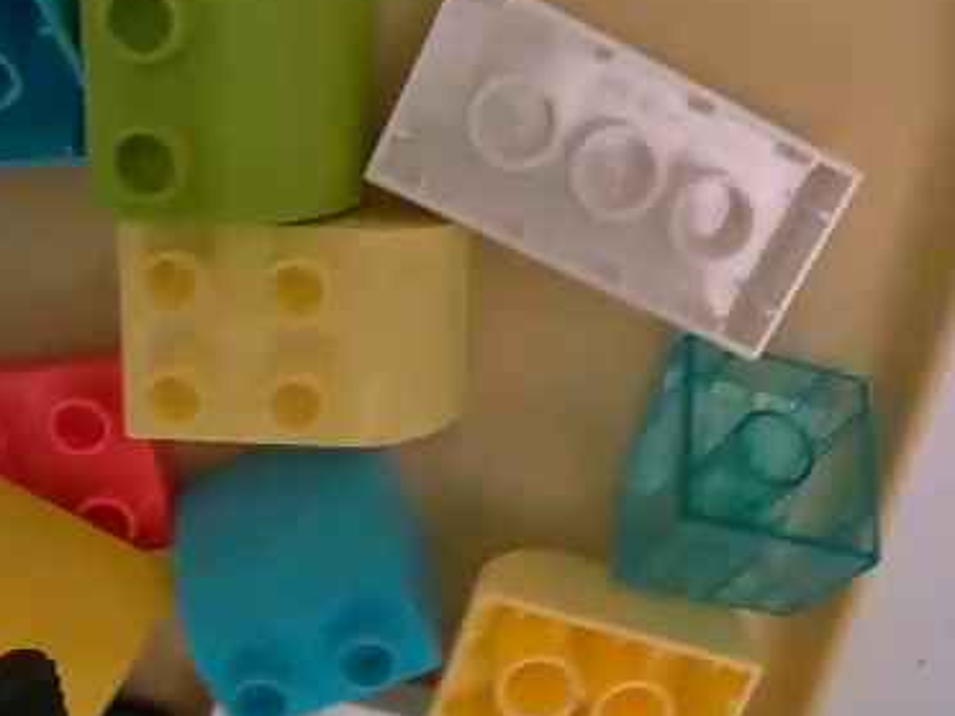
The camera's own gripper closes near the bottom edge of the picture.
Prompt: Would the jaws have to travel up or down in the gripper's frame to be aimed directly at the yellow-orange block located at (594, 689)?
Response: Move the gripper down.

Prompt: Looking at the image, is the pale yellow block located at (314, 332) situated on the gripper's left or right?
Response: I'd say left.

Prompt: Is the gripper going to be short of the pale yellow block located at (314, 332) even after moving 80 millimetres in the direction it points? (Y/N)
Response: N

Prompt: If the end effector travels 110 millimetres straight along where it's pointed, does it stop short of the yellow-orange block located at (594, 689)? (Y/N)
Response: N

